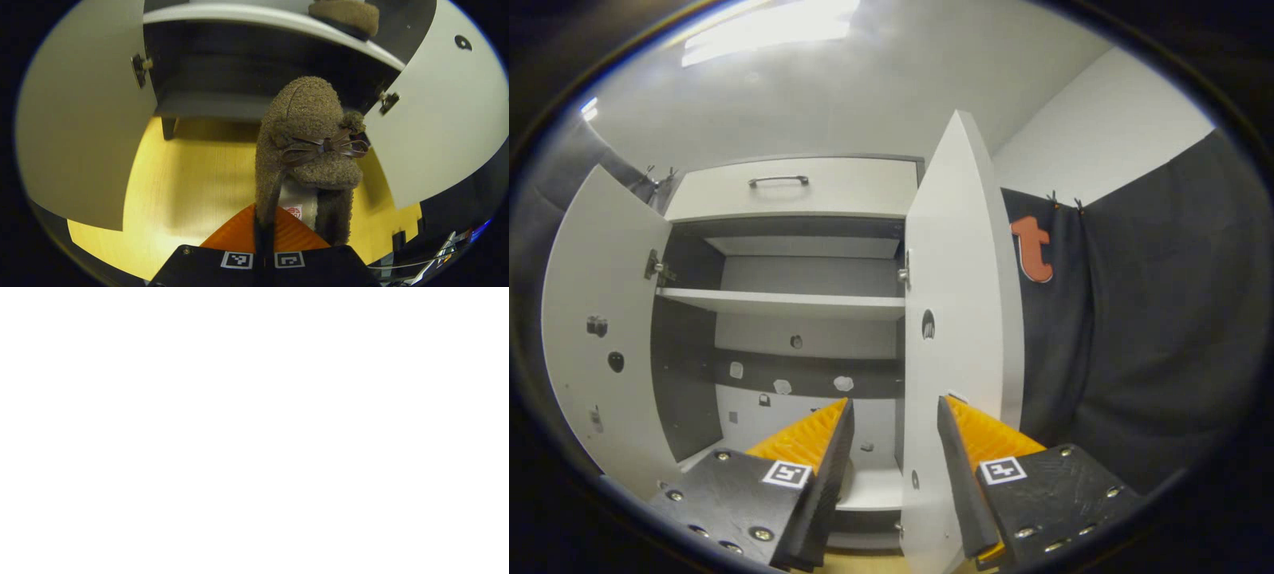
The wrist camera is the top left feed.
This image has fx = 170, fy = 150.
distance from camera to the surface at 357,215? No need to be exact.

I'd estimate 37 centimeters.

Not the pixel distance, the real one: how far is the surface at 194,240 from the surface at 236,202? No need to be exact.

Estimated: 14 centimeters.

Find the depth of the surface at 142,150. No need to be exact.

I'd estimate 36 centimeters.

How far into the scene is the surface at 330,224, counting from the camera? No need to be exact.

The surface at 330,224 sits about 13 centimeters away.

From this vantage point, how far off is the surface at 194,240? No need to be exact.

Estimated at 28 centimeters.

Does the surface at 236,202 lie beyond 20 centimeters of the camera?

Yes

